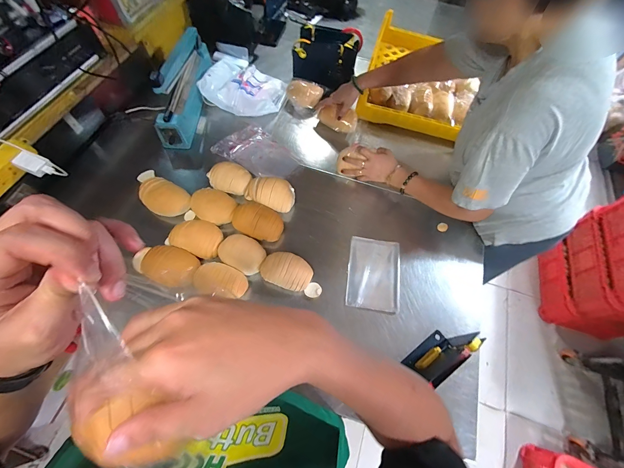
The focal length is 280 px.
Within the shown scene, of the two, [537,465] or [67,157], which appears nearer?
[67,157]

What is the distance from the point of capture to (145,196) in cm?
70.9

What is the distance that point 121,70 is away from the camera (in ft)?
2.777

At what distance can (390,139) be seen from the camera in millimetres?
908

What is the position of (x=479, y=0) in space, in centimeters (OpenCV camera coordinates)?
(37.3, -51.8, 61.1)

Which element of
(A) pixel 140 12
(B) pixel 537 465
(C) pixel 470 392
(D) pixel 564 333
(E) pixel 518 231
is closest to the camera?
(C) pixel 470 392

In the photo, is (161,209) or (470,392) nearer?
(470,392)

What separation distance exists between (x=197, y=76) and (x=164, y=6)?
0.214 m

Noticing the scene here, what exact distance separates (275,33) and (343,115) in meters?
0.596

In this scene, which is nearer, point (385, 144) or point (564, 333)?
point (385, 144)

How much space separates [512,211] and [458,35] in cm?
44.5

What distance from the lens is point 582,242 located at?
1.239 meters

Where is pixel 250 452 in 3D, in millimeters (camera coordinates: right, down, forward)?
(-60, 214, 269)

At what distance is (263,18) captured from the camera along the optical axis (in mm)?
1084

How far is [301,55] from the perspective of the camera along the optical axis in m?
0.919

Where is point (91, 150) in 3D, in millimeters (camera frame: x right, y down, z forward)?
(-649, -247, 811)

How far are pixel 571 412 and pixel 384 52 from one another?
1.673 meters

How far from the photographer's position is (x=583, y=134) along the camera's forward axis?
0.499 meters

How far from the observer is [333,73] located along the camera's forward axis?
0.936 meters

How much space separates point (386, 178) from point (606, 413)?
4.522 ft

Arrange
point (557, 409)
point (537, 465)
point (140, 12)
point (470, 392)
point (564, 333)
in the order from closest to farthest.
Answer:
point (470, 392)
point (140, 12)
point (537, 465)
point (557, 409)
point (564, 333)

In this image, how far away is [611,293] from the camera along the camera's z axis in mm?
1070

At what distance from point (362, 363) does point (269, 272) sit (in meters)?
0.453
